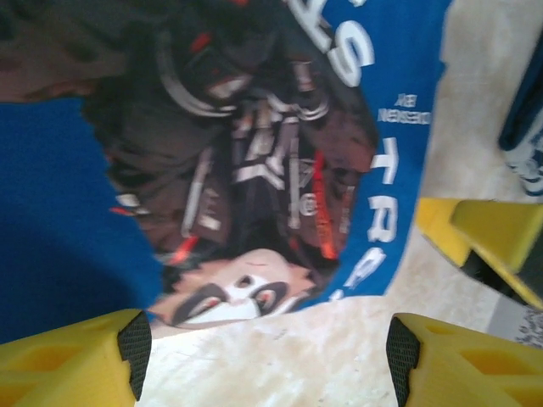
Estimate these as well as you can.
- point (247, 283) depth from viewpoint: 124mm.
- point (120, 116) distance to camera: 88mm.
- point (170, 155) vs point (277, 52) closest: Point (170, 155).
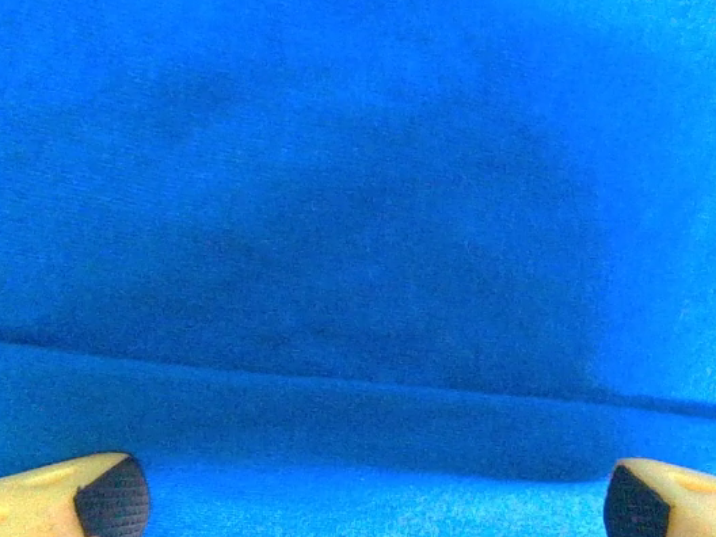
- point (224, 429) depth from viewpoint: 90mm.
- point (327, 156) distance to camera: 80mm.
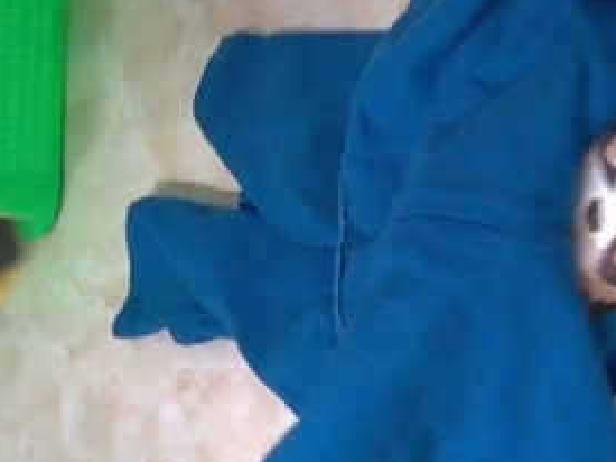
- point (162, 45) depth from viewpoint: 562mm.
- point (180, 66) distance to camera: 544mm.
